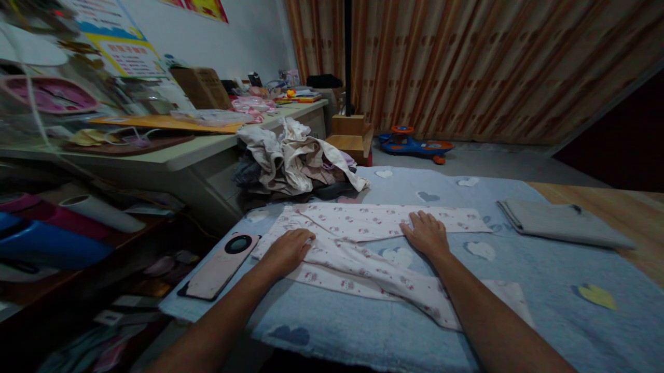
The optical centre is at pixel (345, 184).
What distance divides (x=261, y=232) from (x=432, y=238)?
433 millimetres

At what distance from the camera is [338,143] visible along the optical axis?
873 mm

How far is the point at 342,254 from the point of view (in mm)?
370

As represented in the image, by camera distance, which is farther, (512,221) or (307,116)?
(307,116)

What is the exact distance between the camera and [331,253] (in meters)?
0.37

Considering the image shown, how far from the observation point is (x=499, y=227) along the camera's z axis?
44.7 centimetres

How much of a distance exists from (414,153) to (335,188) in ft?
5.39

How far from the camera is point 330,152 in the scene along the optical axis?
1.650ft

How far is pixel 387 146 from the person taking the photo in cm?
195.0

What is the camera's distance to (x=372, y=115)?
189.2 cm

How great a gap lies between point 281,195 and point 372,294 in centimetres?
40.9

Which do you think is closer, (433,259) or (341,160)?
(433,259)

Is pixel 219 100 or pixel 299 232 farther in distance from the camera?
pixel 219 100

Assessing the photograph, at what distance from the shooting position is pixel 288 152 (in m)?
0.46

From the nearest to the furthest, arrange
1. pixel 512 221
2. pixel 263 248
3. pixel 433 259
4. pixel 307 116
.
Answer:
1. pixel 433 259
2. pixel 263 248
3. pixel 512 221
4. pixel 307 116

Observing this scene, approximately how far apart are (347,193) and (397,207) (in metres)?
0.18

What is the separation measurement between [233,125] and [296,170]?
0.888ft

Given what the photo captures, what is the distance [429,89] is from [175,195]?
2.14 meters

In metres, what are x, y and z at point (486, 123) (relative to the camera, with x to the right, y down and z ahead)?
(1.581, -0.912, 1.813)

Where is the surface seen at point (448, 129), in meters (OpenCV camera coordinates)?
(1.228, -0.870, 1.918)

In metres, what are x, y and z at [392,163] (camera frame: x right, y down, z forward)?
(0.483, -0.283, 1.662)

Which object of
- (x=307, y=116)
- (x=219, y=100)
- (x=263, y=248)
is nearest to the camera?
(x=263, y=248)

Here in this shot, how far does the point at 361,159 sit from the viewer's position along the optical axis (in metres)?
0.84
